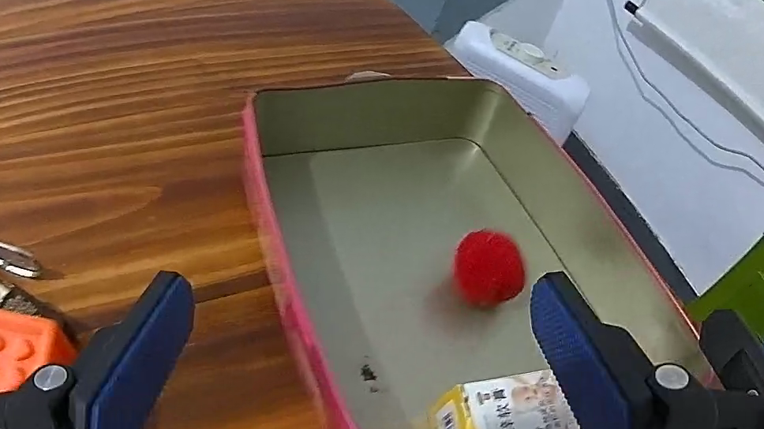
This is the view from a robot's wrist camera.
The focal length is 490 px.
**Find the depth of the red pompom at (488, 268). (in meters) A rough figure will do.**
That's 0.24 meters.

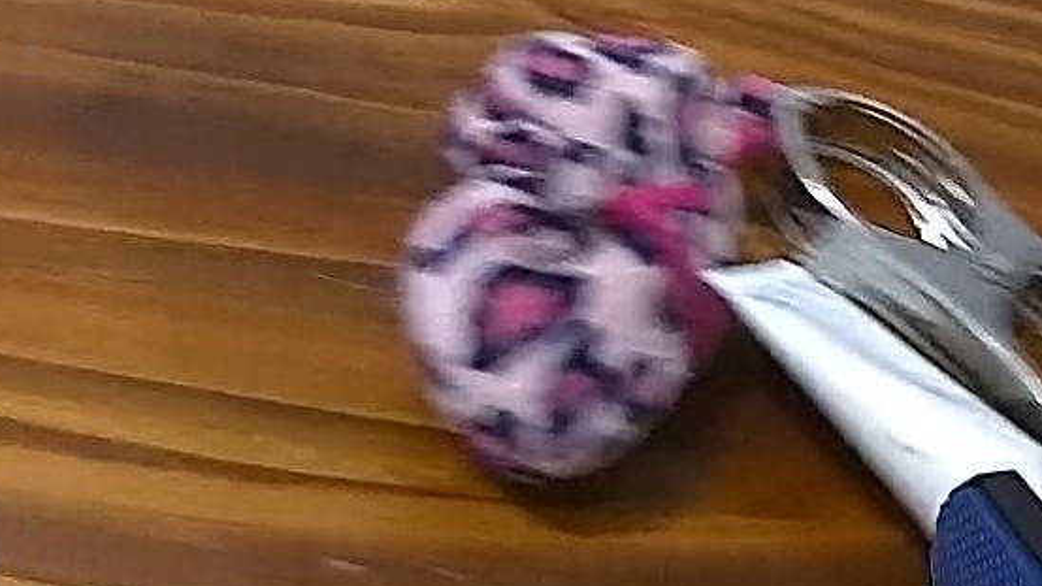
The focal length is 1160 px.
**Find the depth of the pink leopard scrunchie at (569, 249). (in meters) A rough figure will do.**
That's 0.18 meters.

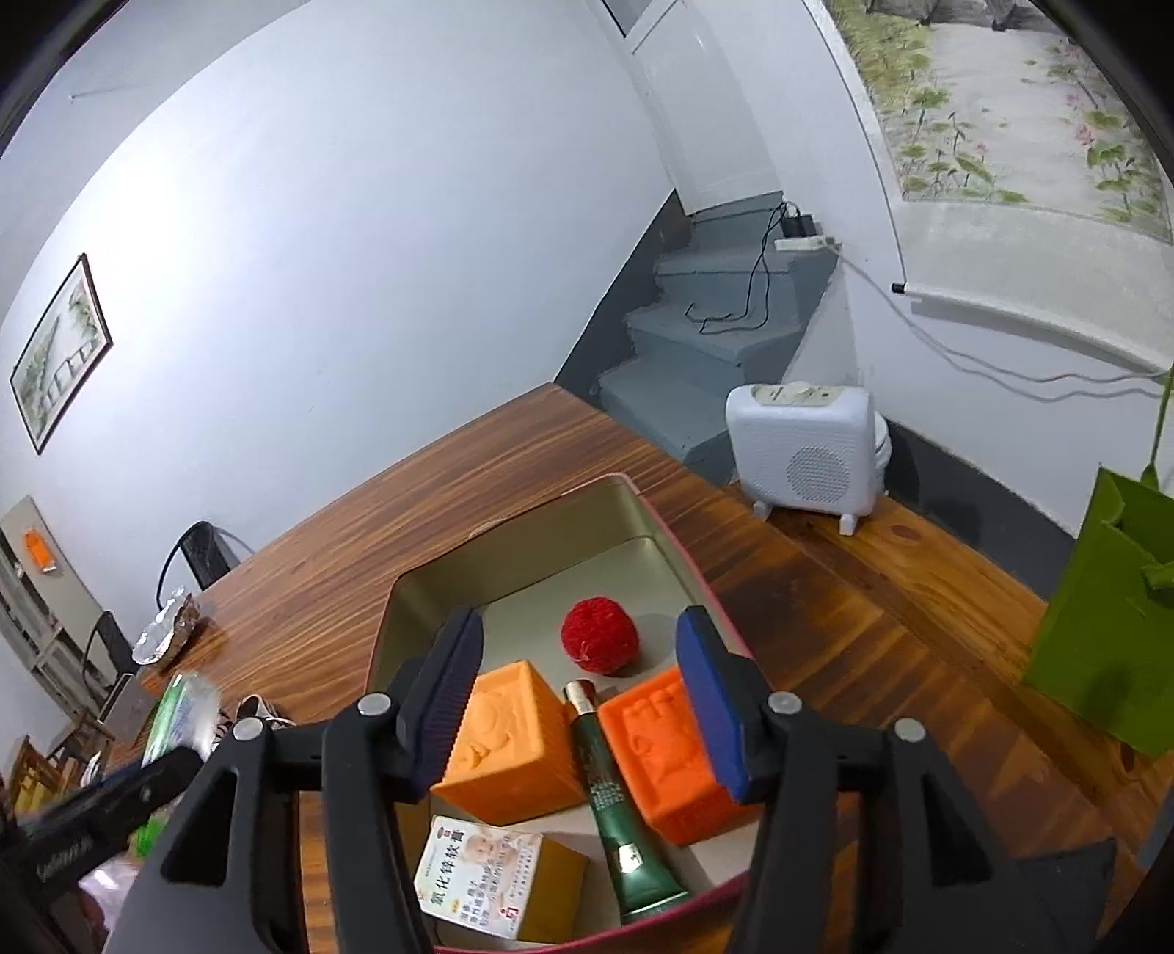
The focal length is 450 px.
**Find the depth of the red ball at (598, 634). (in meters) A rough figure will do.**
That's 0.22 meters.

